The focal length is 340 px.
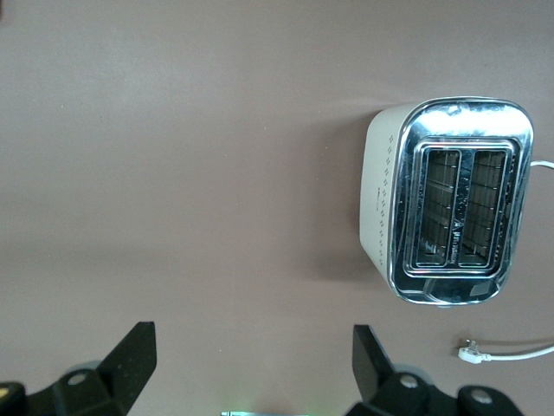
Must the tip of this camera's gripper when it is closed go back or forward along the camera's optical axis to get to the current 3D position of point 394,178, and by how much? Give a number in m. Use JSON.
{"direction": "forward", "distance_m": 0.223}

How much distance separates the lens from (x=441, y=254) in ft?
1.362

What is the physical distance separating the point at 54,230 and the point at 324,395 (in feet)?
1.933

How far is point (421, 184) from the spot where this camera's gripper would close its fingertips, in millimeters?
294

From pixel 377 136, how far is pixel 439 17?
0.739 ft

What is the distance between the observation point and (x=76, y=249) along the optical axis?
0.589 meters

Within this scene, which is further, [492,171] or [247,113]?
[247,113]

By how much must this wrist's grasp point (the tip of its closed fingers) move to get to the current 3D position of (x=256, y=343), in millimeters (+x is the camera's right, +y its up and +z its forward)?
(-32, -193, 467)

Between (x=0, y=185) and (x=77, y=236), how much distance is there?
0.490 feet

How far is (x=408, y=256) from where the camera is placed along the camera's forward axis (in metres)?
0.407

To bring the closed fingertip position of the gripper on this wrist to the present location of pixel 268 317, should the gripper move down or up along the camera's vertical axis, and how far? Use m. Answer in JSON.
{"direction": "down", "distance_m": 0.140}

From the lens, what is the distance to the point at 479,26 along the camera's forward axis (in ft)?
1.681

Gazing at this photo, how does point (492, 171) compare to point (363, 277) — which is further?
point (363, 277)

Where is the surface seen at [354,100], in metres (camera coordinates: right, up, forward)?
(0.120, 0.173, 0.535)

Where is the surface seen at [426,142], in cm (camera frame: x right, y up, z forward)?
(16.4, 7.4, 37.2)

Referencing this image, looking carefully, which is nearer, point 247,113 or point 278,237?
point 247,113

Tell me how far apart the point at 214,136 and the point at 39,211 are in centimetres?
33.3

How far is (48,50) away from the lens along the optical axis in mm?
519

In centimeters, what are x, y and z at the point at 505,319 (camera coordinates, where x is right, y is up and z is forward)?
(42.3, -20.5, 61.9)

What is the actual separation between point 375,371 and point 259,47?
1.681ft

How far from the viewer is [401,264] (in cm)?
41.0

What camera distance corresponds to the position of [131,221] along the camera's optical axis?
57.8cm

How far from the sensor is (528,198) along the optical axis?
1.867 feet

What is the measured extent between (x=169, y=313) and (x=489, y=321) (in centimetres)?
59.6

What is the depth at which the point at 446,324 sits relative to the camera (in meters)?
0.622

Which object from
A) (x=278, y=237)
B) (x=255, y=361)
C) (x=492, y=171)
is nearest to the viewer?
(x=492, y=171)

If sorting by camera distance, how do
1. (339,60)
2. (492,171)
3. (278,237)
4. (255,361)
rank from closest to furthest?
1. (492,171)
2. (339,60)
3. (278,237)
4. (255,361)
